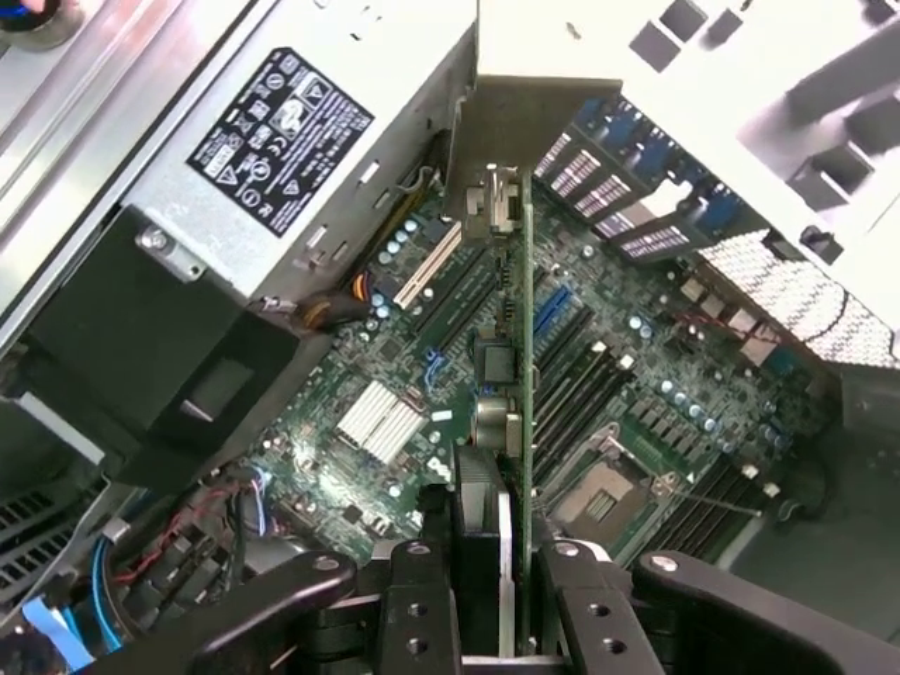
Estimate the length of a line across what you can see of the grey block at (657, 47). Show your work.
Physical span ≈ 2.8 cm
Edge pixels: (640, 32), (672, 60)
Span in pixels = √((672 − 640)² + (60 − 32)²) = 43 px
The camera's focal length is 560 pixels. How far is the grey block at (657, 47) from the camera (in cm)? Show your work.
Depth = focal length × physical span ÷ span in pixels = 560 × 2.8 ÷ 43 = 36.5 cm
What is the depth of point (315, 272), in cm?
30.0
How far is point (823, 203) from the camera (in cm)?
37.4
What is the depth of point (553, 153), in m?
0.312
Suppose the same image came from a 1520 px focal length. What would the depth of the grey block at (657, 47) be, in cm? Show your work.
Depth = focal length × physical span ÷ span in pixels = 1520 × 2.8 ÷ 43 = 99.0 cm
